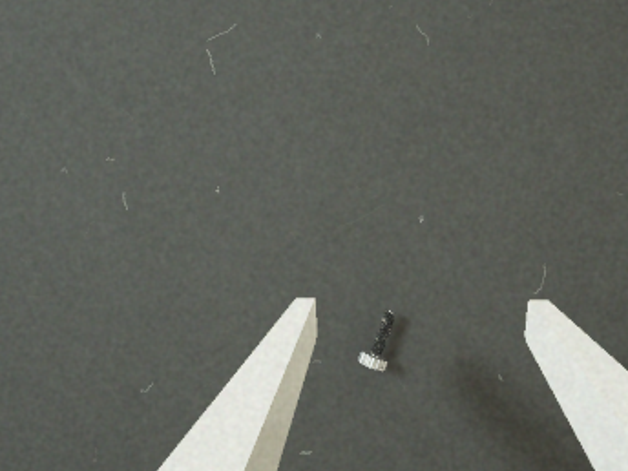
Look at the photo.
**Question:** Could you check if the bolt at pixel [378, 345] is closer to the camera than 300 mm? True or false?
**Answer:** True.

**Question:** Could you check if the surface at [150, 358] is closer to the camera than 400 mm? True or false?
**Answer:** True.

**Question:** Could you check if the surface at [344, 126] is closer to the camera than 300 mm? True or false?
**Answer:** True.

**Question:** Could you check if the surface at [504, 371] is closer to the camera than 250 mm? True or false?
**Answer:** True.

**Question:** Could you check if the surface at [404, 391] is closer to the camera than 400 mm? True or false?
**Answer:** True.

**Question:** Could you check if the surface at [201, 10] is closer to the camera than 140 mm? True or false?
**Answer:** False.

